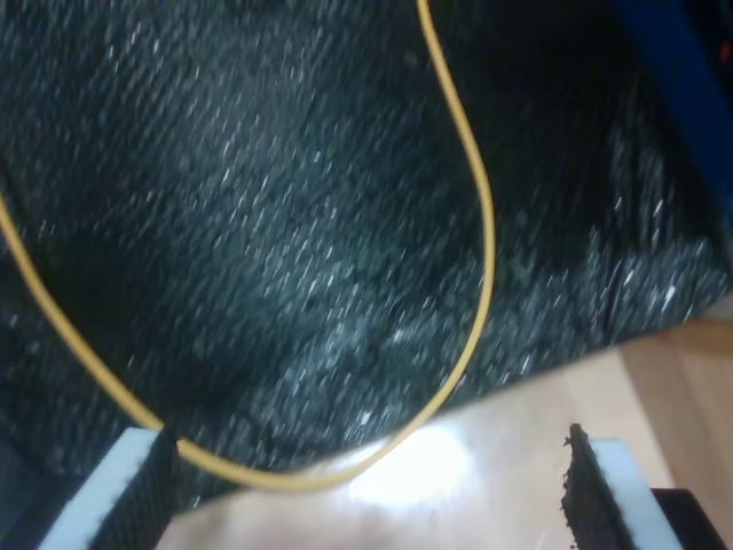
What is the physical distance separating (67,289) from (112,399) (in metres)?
0.080

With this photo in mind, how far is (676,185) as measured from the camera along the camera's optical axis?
502 millimetres

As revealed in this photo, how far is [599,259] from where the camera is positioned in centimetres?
48.4

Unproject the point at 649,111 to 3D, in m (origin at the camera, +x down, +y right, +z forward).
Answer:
(-0.118, 0.202, 0.517)

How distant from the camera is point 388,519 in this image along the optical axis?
490mm

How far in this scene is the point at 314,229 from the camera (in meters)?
0.483

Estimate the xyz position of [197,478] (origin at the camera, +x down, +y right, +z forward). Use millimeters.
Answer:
(128, -110, 436)

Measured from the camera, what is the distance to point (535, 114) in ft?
1.685

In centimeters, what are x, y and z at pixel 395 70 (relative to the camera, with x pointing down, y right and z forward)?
(-15.0, 1.5, 51.9)

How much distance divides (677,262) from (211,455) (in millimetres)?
338

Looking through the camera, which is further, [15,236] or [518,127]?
[518,127]

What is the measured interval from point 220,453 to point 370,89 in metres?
0.275

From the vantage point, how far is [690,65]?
56.3 centimetres

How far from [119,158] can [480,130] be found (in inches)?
10.09

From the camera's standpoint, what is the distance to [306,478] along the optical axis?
453mm

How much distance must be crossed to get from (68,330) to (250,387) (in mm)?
123

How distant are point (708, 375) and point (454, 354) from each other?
7.94 inches

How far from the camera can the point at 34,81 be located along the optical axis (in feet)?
1.643

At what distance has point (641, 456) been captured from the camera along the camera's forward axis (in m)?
0.512
